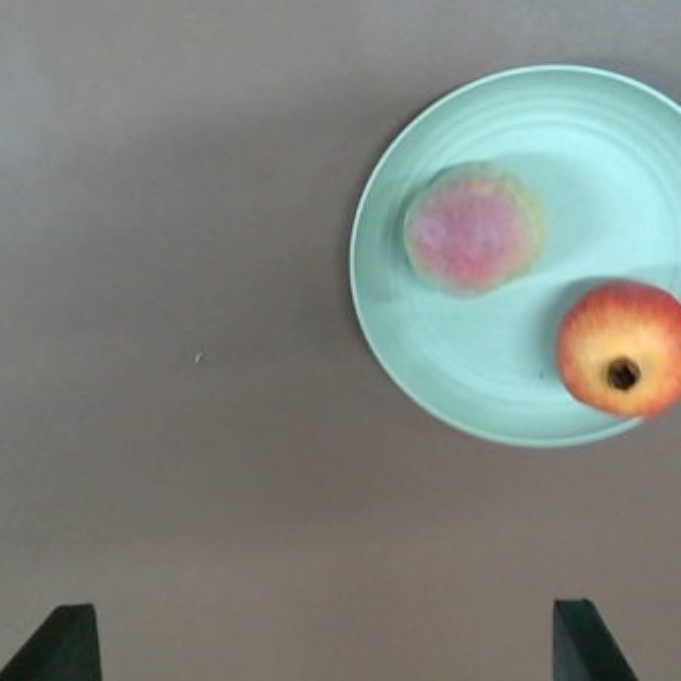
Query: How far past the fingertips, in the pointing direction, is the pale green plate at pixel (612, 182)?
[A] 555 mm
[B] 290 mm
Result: B
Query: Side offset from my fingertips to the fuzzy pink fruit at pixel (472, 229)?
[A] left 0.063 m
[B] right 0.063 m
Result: B
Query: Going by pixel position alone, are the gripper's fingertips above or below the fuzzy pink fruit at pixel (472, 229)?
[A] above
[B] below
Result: B
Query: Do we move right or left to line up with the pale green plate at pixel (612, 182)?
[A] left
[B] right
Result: B
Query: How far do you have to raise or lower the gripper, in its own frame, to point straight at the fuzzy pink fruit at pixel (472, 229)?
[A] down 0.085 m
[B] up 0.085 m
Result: B
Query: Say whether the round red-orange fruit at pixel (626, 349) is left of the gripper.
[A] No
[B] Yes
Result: A
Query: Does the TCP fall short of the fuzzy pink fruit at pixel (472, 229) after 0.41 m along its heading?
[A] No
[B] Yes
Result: A
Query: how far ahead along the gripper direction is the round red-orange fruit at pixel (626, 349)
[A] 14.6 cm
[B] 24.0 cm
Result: B
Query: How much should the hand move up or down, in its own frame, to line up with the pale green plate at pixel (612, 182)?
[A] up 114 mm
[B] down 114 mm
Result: A
